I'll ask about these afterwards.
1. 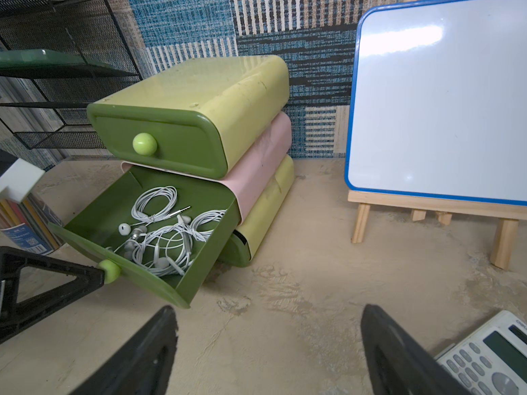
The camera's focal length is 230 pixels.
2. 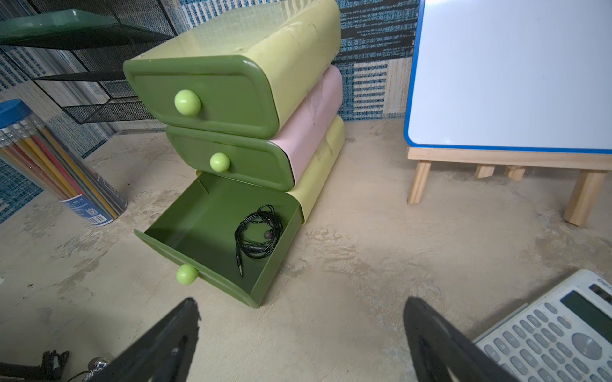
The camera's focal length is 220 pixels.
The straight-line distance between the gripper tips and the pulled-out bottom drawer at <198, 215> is 0.34 metres.
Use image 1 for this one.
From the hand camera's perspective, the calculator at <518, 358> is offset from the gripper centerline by 0.15 metres down.
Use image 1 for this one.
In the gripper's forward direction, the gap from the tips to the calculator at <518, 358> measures 0.07 metres.
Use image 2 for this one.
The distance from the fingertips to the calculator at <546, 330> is 0.26 metres.
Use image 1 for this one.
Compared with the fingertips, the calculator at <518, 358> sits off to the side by 0.25 metres to the right.
